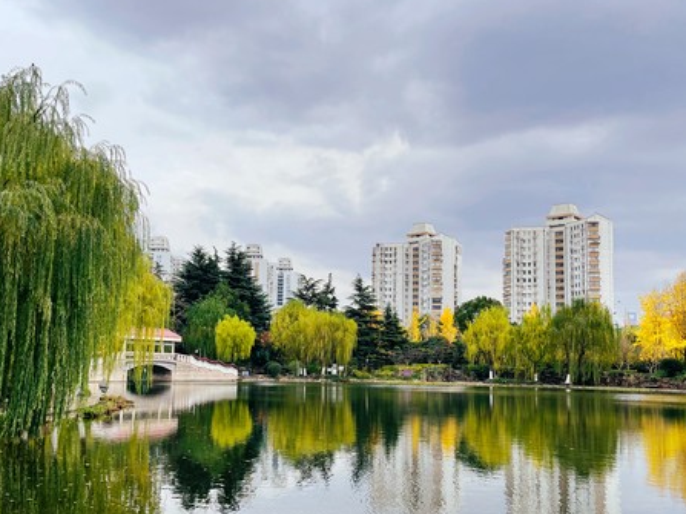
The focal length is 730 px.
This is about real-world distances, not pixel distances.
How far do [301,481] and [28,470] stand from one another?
12.1 ft

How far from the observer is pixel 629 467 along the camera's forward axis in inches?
471

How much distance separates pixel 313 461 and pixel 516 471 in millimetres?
3235

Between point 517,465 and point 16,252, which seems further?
point 517,465

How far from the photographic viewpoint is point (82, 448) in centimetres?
1208

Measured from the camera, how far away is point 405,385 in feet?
144

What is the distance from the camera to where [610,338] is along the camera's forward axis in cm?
4077

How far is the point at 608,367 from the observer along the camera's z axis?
45.0 metres

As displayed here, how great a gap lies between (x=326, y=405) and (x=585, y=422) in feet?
30.5

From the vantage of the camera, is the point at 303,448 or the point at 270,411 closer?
the point at 303,448

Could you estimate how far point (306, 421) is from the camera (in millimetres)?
19531

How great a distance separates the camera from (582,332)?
4057cm

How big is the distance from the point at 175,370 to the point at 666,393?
25501mm

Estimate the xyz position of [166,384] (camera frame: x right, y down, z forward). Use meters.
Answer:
(-9.54, 6.88, 39.10)

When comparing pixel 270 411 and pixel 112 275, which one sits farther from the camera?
pixel 270 411

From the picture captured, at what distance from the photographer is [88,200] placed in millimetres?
10717

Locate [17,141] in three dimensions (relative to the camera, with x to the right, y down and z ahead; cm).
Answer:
(-460, -163, 1025)

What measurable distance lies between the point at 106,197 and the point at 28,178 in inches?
47.1

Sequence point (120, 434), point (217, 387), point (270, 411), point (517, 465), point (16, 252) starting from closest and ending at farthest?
point (16, 252) → point (517, 465) → point (120, 434) → point (270, 411) → point (217, 387)

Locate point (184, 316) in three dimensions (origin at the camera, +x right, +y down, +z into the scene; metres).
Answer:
(-10.83, 4.10, 49.71)

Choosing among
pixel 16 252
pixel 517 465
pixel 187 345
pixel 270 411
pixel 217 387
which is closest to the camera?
pixel 16 252

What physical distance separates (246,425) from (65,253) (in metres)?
9.13

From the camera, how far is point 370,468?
37.2 feet
